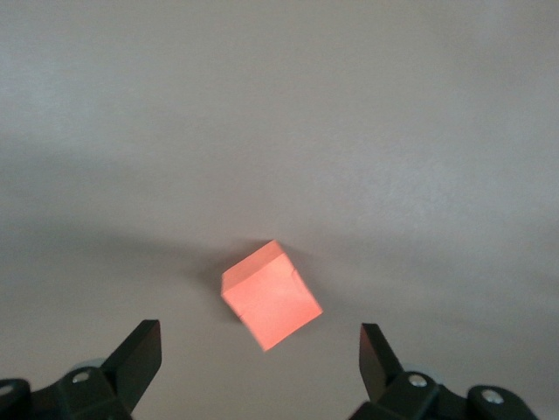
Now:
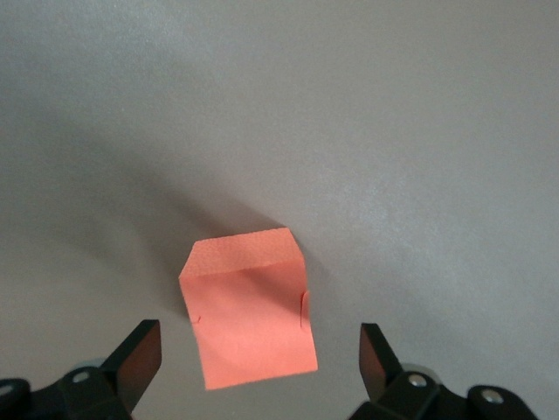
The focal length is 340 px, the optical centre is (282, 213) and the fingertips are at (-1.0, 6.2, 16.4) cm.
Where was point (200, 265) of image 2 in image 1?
[230, 284]
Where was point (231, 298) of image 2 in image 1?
[254, 294]
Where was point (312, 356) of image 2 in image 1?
[315, 306]
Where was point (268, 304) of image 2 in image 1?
[276, 287]
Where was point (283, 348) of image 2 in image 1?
[296, 309]
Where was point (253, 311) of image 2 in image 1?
[269, 295]
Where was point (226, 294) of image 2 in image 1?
[250, 292]
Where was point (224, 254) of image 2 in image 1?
[242, 271]
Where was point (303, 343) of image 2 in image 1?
[306, 301]
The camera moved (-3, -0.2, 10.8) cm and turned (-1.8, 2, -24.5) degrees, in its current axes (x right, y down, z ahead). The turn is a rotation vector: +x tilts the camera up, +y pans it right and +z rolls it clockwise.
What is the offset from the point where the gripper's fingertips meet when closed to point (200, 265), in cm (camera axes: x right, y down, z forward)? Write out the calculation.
In image 1: (230, 284)
Lens distortion: small
With the camera's turn undone = (230, 284) rotated by (1.8, -2, 24.5) degrees = (196, 243)
Disparity in y = 243 - 265 = -22 px
Pixels from centre = 243 - 213 = 30 px
Depth = (focal length × move down - pixels from centre × move ahead) / disparity = (340 × (-0.2) - 30 × 10.8) / (-22) = (-68 - 324) / (-22) = -392 / (-22) = 17.8 cm
Right of the camera = (x - centre x) × depth / focal length = (200 - 282) × 17.8 / 340 = -4.3 cm
Down from the camera = (y - centre y) × depth / focal length = (265 - 213) × 17.8 / 340 = 2.7 cm
Offset = (right, down, depth) - fingertips = (-4.3, 2.7, 17.8) - (-1.0, 6.2, 16.4) = (-3.3, -3.5, 1.4) cm
Between the fingers? no
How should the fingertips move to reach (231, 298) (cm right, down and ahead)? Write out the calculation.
In image 1: (254, 294)
Lens distortion: small
With the camera's turn undone = (254, 294) rotated by (1.8, -2, 24.5) degrees = (214, 262)
Disparity in y = 262 - 298 = -36 px
Pixels from centre = 262 - 213 = 49 px
Depth = (focal length × move down - pixels from centre × move ahead) / disparity = (340 × (-0.2) - 49 × 10.8) / (-36) = (-68 - 529.2) / (-36) = -597.2 / (-36) = 16.6 cm
Right of the camera = (x - centre x) × depth / focal length = (231 - 282) × 16.6 / 340 = -2.5 cm
Down from the camera = (y - centre y) × depth / focal length = (298 - 213) × 16.6 / 340 = 4.2 cm
Offset = (right, down, depth) - fingertips = (-2.5, 4.2, 16.6) - (-1.0, 6.2, 16.4) = (-1.5, -2.0, 0.2) cm
Between the fingers? no
